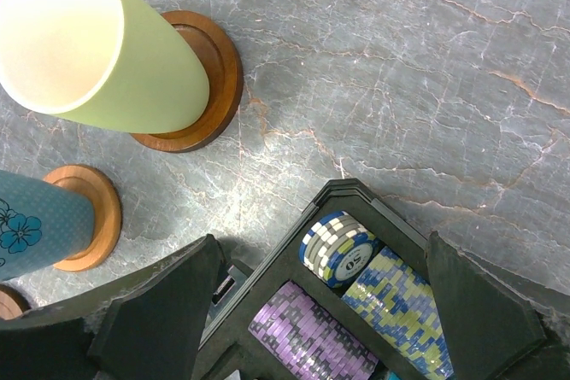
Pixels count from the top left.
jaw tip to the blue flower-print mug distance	8 inches
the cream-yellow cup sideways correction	Left 6 inches
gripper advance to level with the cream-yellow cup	5 inches
